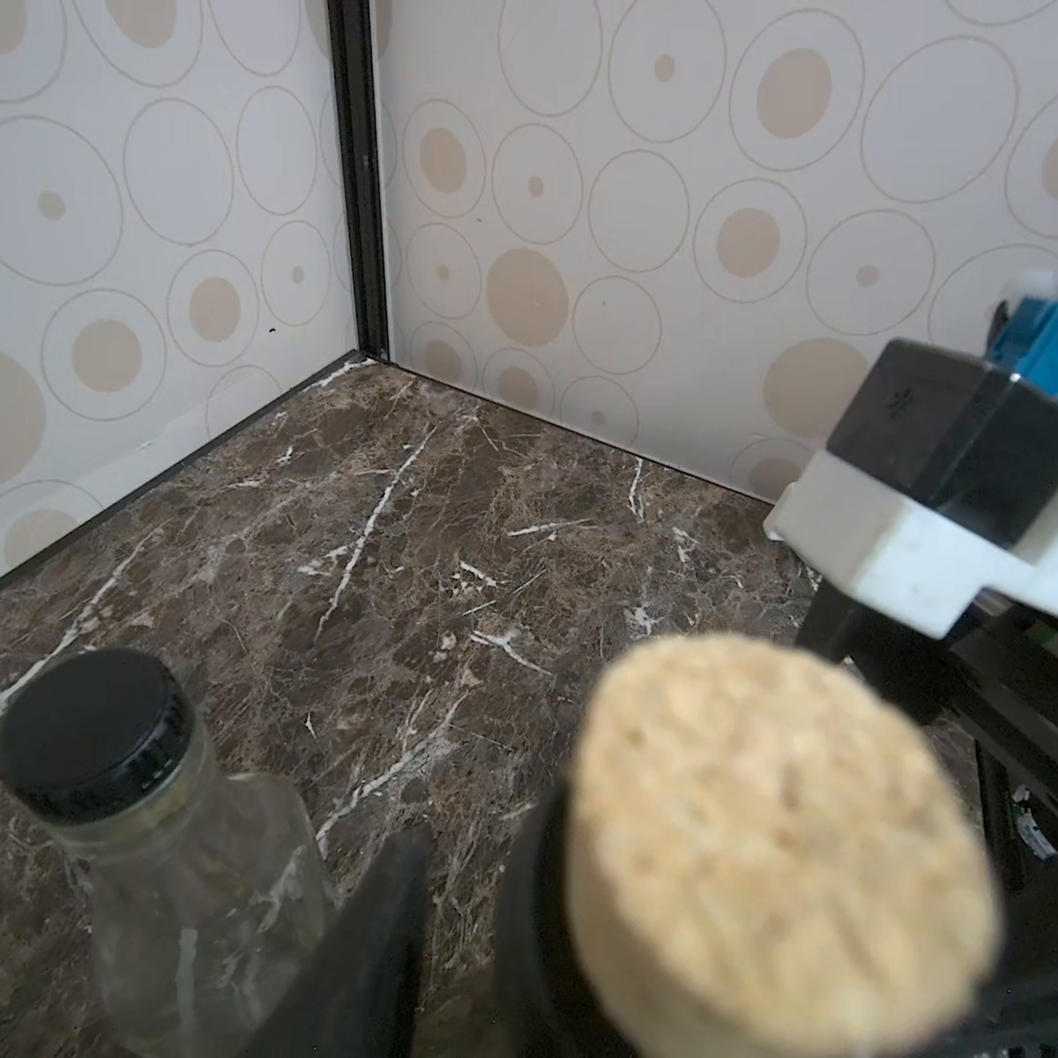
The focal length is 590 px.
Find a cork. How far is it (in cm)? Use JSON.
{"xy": [784, 901], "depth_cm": 3.2}
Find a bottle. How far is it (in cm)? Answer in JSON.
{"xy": [190, 846], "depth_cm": 12.9}
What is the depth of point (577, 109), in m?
0.564
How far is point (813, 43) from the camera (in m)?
0.471
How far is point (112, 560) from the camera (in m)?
0.471
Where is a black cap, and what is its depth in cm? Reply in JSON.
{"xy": [96, 729], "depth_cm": 10.7}
